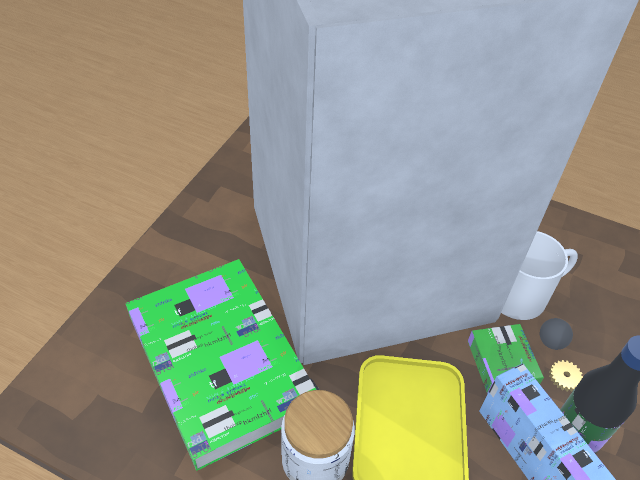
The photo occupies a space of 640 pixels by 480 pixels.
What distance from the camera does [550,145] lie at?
2.217 feet

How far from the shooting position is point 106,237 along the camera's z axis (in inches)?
84.52

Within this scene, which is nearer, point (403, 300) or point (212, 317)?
point (403, 300)

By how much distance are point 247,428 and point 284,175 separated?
0.999 feet

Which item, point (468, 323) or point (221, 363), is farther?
point (468, 323)

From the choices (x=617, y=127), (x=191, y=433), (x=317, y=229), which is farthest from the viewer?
(x=617, y=127)

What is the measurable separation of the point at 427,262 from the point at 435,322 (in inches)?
5.75

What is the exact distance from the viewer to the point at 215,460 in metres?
0.794

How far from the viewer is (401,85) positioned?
22.12 inches

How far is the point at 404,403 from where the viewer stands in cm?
84.9

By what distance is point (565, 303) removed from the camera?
965 millimetres

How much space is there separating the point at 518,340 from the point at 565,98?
14.72 inches

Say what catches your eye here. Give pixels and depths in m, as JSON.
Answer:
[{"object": "book", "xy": [218, 360], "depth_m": 0.844}, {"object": "box", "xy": [502, 352], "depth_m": 0.874}]

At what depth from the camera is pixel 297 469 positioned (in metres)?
0.735

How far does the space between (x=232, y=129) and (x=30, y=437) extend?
183.0 cm

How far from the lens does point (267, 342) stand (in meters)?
0.864

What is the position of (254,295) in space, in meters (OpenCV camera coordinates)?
(-0.090, 0.076, 0.911)

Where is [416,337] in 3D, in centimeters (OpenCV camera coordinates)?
(13.3, 13.4, 91.0)
